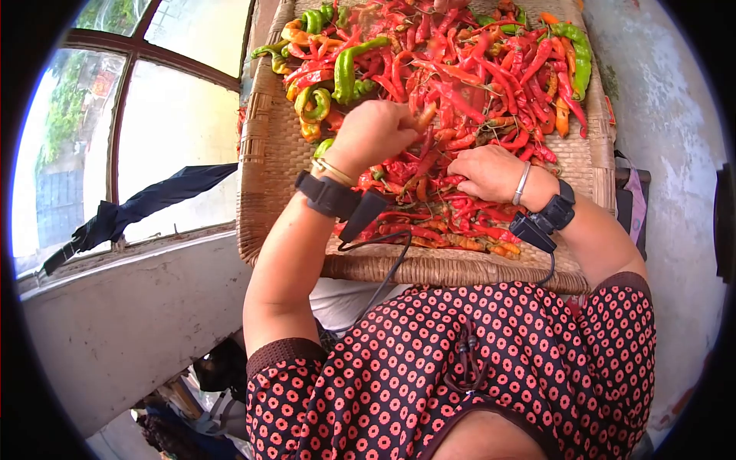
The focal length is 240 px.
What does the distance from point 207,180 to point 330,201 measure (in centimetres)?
60.9

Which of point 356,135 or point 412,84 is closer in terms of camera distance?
point 356,135

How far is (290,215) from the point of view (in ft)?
0.78

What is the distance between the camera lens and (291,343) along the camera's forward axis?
0.20 m

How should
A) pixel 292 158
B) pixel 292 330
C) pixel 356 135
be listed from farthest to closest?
pixel 292 158 → pixel 356 135 → pixel 292 330

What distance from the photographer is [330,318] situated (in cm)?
39.2

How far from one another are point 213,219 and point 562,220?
0.93 meters

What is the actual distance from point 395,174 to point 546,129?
0.27 m

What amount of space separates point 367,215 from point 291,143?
210 mm

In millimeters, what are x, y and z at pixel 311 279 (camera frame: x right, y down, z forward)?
(-71, 64, 257)

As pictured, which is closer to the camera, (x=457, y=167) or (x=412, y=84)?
(x=457, y=167)

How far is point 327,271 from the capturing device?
0.30 m

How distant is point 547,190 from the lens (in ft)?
0.68

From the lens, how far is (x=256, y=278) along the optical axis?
0.762ft

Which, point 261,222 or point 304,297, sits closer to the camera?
point 304,297

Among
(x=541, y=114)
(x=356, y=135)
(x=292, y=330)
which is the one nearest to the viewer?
(x=292, y=330)

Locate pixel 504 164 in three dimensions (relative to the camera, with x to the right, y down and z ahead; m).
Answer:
(0.154, -0.070, 0.241)

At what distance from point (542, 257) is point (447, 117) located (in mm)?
276

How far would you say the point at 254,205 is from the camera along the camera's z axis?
12.75 inches

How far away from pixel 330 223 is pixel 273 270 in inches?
3.10

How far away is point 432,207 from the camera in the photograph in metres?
0.37

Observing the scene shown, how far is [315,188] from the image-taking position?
9.15 inches

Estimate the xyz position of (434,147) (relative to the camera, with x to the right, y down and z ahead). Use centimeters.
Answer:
(8.9, -11.2, 32.6)
